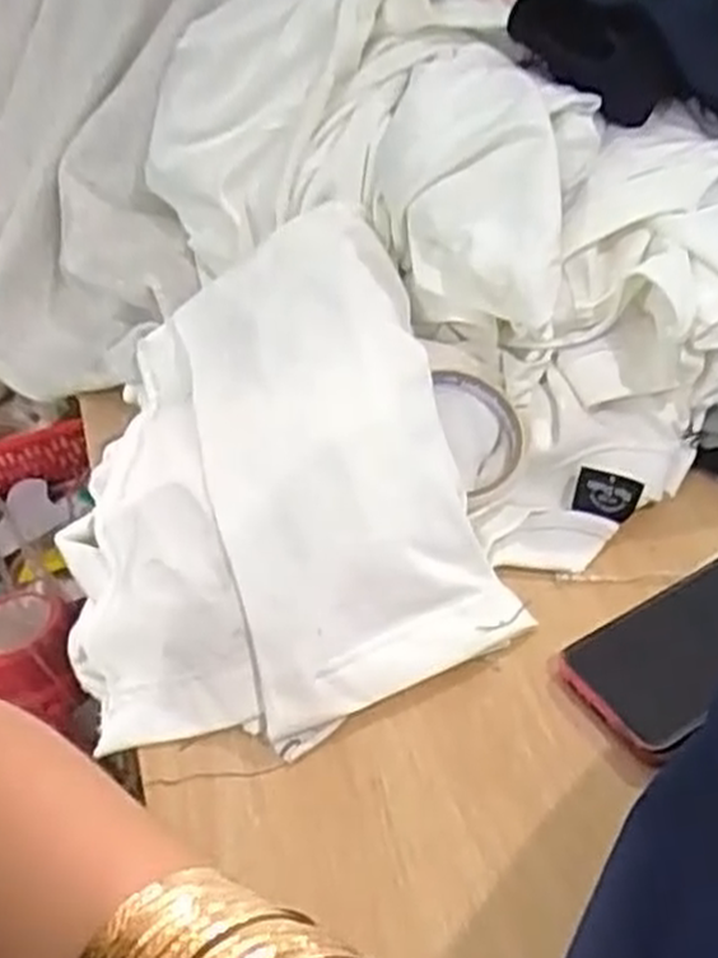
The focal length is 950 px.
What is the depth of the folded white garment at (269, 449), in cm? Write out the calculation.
Edge pixels: (164, 323), (325, 740)
True size ≈ 25.9 cm
Size in pixels = √((325 - 164)² + (740 - 323)²) = 447 px
Depth = focal length × true size / size in pixels = 950 × 25.9 / 447 = 55.0 cm
